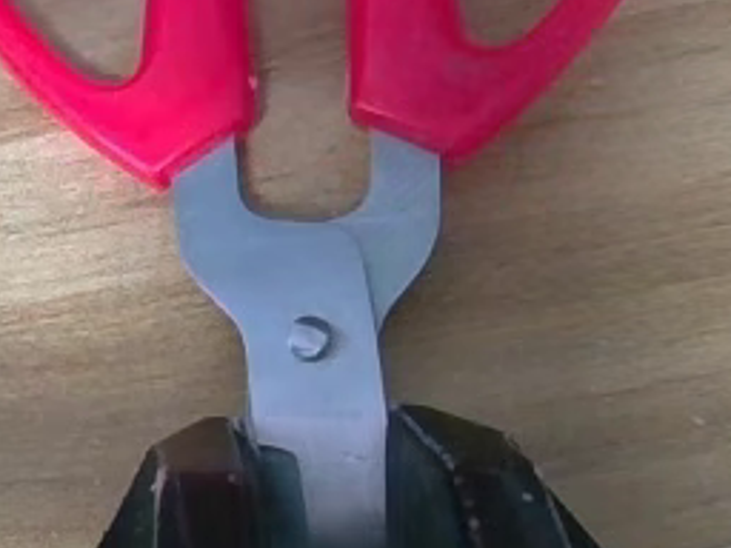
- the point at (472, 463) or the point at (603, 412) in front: the point at (472, 463)
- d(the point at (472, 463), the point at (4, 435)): 5.0 cm
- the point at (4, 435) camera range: 10.8 cm
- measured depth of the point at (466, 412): 11.5 cm
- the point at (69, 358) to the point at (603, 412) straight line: 5.4 cm
